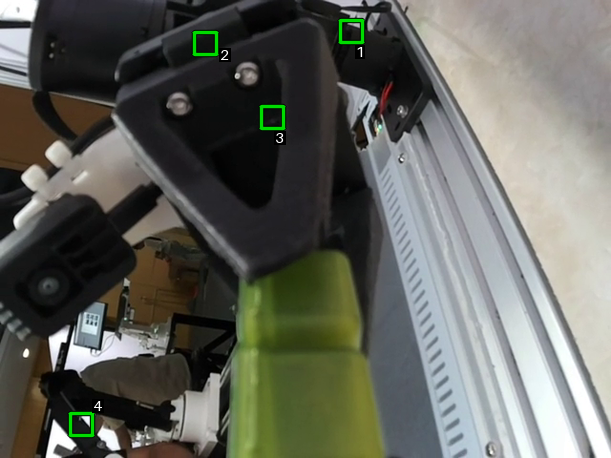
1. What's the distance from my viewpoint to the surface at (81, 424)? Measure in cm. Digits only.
90.2
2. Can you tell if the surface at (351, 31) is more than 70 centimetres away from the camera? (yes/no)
no
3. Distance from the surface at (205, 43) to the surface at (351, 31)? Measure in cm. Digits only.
37.8
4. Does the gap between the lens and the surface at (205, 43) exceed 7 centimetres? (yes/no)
yes
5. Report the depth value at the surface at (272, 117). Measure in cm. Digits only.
13.2
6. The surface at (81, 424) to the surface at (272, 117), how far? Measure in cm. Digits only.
98.5
